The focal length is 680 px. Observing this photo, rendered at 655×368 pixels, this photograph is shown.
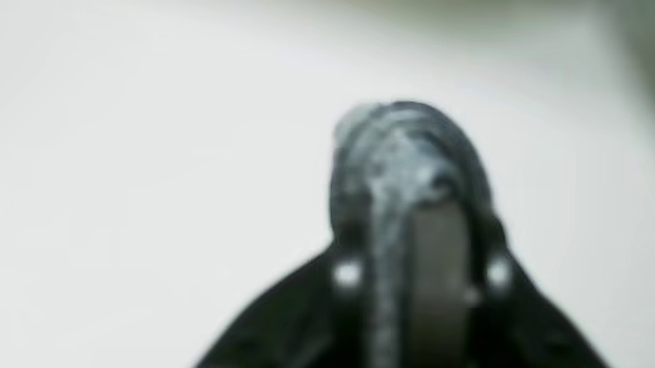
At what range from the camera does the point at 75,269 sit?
227 millimetres

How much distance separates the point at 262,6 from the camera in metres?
0.330

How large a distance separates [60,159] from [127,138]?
0.081 feet

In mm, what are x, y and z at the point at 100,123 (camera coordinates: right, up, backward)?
(-81, 20, -262)

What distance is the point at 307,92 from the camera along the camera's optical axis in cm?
31.0

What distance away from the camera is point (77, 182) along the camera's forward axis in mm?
245

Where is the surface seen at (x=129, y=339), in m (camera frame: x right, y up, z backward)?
(-0.062, -0.050, -0.220)

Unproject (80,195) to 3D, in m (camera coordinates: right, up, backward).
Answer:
(-0.082, -0.005, -0.243)

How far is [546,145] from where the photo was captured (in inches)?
14.14

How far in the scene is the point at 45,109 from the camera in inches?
10.12

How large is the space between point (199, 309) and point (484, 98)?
0.645 feet

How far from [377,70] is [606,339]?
6.58 inches

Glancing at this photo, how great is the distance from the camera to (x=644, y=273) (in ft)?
1.096

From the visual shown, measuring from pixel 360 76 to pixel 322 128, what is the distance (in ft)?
0.134

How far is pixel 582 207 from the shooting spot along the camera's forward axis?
343 millimetres

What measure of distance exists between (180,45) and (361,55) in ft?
0.283

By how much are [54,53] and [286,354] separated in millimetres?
217

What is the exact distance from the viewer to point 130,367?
21.5cm
